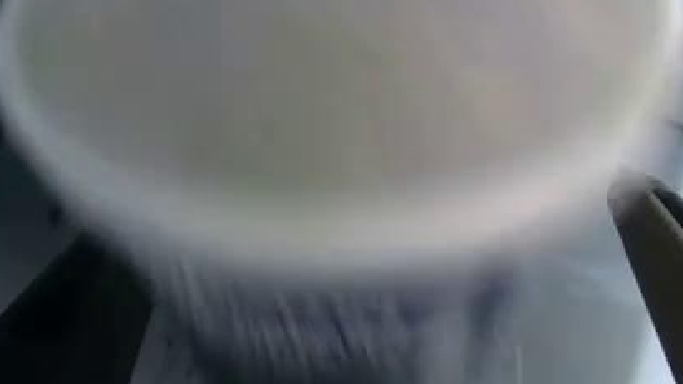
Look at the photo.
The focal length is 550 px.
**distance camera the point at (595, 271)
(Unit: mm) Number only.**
264

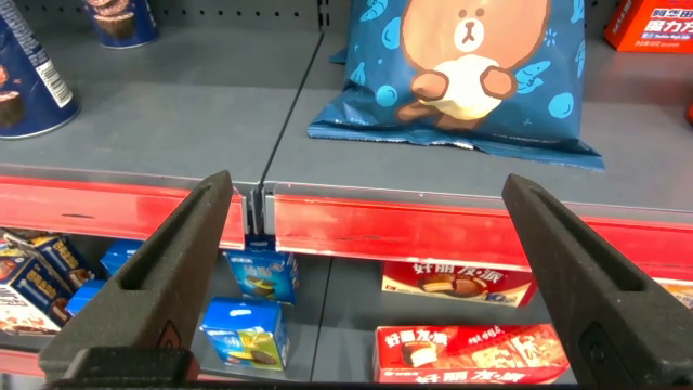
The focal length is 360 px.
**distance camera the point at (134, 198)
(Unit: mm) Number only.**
257

